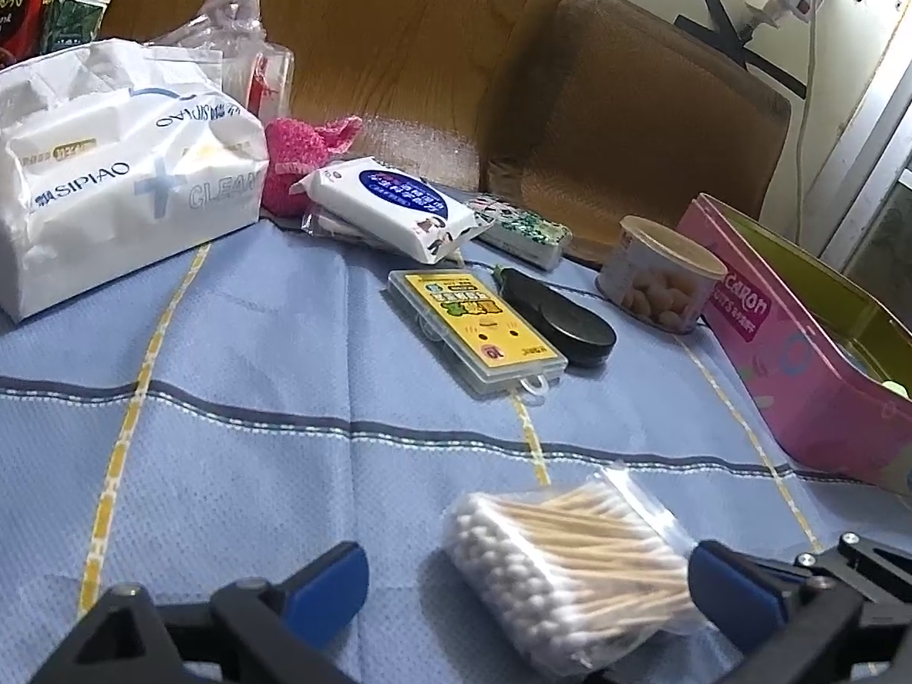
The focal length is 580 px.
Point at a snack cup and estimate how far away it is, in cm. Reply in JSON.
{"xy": [658, 272], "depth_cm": 39.1}
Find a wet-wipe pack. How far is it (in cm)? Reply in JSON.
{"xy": [388, 199], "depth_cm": 31.8}
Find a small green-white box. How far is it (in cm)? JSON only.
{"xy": [523, 230], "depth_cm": 39.7}
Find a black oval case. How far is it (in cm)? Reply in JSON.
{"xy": [562, 326], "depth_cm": 31.0}
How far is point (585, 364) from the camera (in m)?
0.32
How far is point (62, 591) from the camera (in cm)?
11.2
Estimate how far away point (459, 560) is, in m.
0.18
